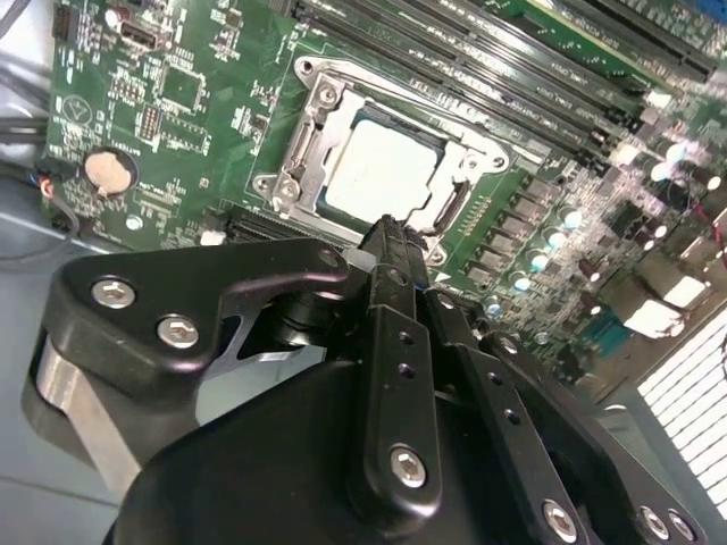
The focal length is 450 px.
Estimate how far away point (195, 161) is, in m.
0.206
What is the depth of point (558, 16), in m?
0.147
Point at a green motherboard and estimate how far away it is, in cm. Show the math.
Pixel: (526, 130)
Endpoints: (77, 177), (712, 177)
Apparent size = 712 - 77 = 635 px
Physical size ≈ 29.0 cm
Distance = focal length · physical size / apparent size = 450 · 29.0 / 635 = 20.6 cm
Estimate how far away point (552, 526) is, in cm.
6.3
